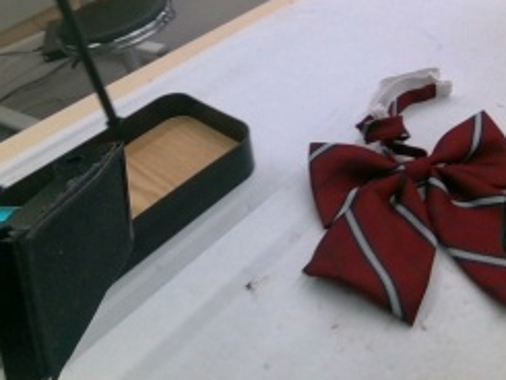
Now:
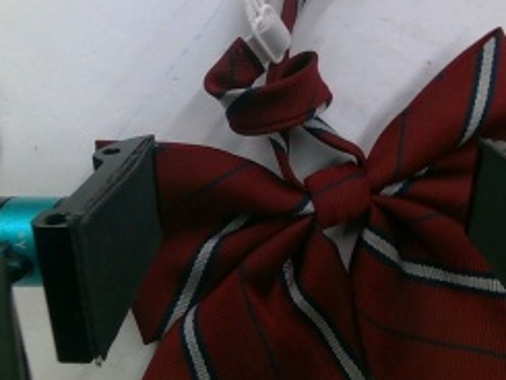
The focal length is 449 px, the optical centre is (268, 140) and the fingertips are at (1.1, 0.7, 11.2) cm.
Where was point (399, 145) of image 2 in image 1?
[442, 149]
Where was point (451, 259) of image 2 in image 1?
[474, 192]
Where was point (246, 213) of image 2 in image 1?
[373, 173]
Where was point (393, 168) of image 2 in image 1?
[440, 157]
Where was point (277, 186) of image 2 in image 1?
[385, 160]
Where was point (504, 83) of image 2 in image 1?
[488, 129]
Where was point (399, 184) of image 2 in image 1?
[444, 163]
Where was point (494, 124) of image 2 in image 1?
[487, 145]
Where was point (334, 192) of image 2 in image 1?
[413, 163]
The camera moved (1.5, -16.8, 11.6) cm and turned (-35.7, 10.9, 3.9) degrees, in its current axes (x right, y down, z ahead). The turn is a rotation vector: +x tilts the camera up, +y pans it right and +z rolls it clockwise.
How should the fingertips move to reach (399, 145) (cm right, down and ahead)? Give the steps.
Match in image 1: (442, 149)
Lens distortion: small
With the camera's turn undone = (442, 149) rotated by (35.7, -10.9, -3.9) degrees = (363, -172)
Disparity in y = -172 - 145 = -317 px
Pixels from centre = -172 - 140 = -312 px
Depth = (focal length * move down - pixels from centre * move ahead) / disparity = (449 * (-16.8) - (-312) * 11.6) / (-317) = (-7543.2 - (-3619.2)) / (-317) = -3924 / (-317) = 12.4 cm
Right of the camera = (x - centre x) * depth / focal length = (399 - 268) * 12.4 / 449 = 3.6 cm
Down from the camera = (y - centre y) * depth / focal length = (145 - 140) * 12.4 / 449 = 0.1 cm
From the fingertips = (right, down, depth) - fingertips = (3.6, 0.1, 12.4) - (1.1, 0.7, 11.2) = (2.5, -0.6, 1.2) cm
Would closing now pinch that exact spot? maybe
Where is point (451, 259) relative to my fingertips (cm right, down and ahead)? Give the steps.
Match in image 1: (474, 192)
Lens distortion: small
With the camera's turn undone = (474, 192) rotated by (35.7, -10.9, -3.9) degrees = (390, -117)
Disparity in y = -117 - 259 = -376 px
Pixels from centre = -117 - 140 = -257 px
Depth = (focal length * move down - pixels from centre * move ahead) / disparity = (449 * (-16.8) - (-257) * 11.6) / (-376) = (-7543.2 - (-2981.2)) / (-376) = -4562 / (-376) = 12.1 cm
Right of the camera = (x - centre x) * depth / focal length = (451 - 268) * 12.1 / 449 = 4.9 cm
Down from the camera = (y - centre y) * depth / focal length = (259 - 140) * 12.1 / 449 = 3.2 cm
From the fingertips = (right, down, depth) - fingertips = (4.9, 3.2, 12.1) - (1.1, 0.7, 11.2) = (3.8, 2.5, 0.9) cm
Would closing now pinch that exact spot? no
